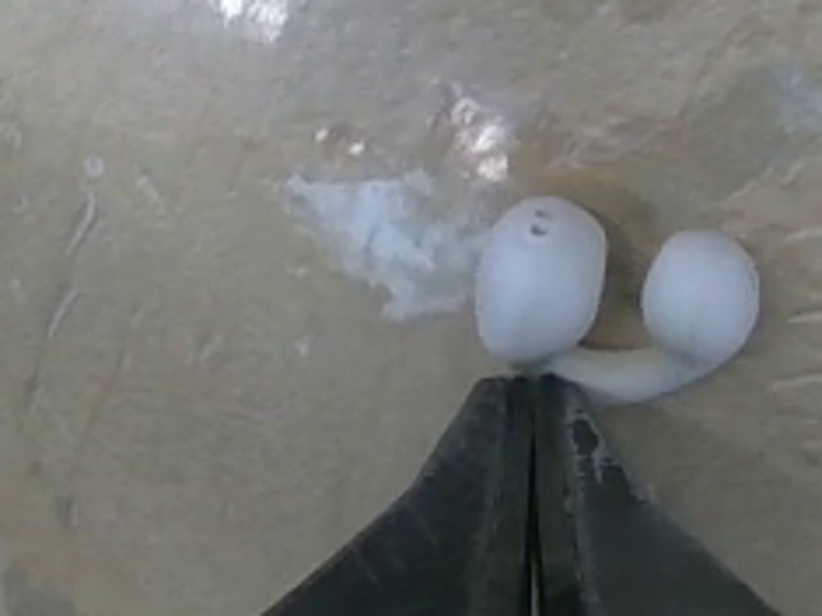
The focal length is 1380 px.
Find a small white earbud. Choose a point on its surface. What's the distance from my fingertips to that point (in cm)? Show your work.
Where the fingertips would meet: pixel (535, 411), depth ≈ 14.9 cm
Small white earbud: pixel (540, 278), depth ≈ 13.9 cm
Forward = object depth - fingertip depth = 13.9 - 14.9 = -1.0 cm
Right of the fingertips ≈ 0.1 cm
Down from the fingertips ≈ -1.5 cm
Distance = sqrt(forward^2 + right^2 + down^2) = sqrt((-1.0)^2 + 0.1^2 + (-1.5)^2) = 1.8 cm
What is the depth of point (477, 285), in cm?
14.8
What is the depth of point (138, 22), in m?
0.15
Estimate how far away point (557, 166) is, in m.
0.14
